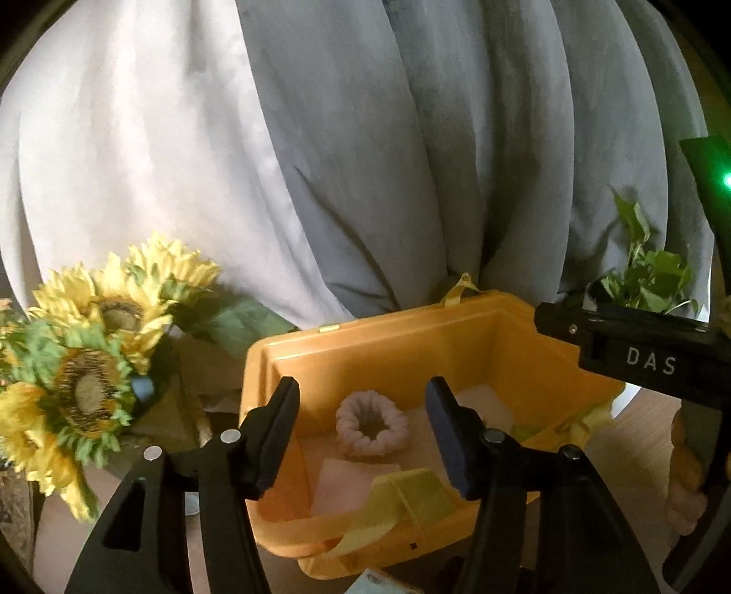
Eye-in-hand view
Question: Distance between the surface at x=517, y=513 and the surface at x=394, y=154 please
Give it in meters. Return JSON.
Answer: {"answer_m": 0.251}

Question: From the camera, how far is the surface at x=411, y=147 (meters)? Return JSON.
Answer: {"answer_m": 0.215}

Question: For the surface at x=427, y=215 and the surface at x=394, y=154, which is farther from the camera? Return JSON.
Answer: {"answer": "surface at x=427, y=215"}

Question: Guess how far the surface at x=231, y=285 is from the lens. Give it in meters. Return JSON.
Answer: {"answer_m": 0.272}

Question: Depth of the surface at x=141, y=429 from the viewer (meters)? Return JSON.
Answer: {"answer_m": 0.139}

